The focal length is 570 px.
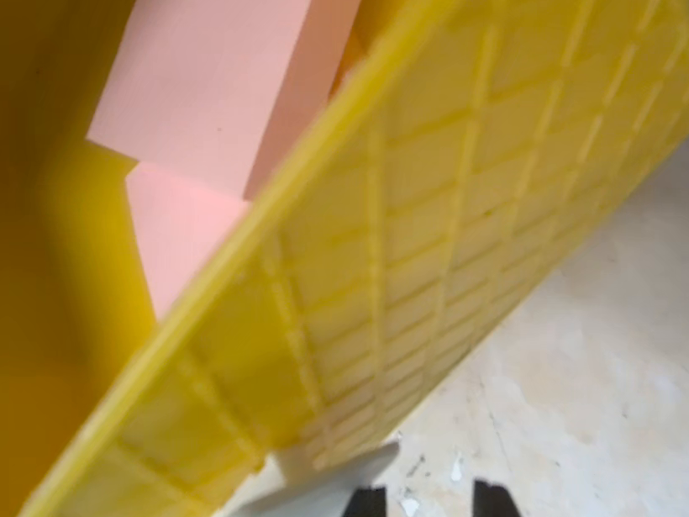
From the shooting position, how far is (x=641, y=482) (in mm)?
155

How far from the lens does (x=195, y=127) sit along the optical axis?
126 millimetres

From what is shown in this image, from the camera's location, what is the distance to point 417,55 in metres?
0.046

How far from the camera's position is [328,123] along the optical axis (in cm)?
4.9

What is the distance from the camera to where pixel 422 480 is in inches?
7.94

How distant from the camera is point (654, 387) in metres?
0.153

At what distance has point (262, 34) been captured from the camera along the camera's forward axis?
0.114 meters

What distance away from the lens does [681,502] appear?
0.487 feet

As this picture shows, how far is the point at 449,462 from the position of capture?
0.195 metres
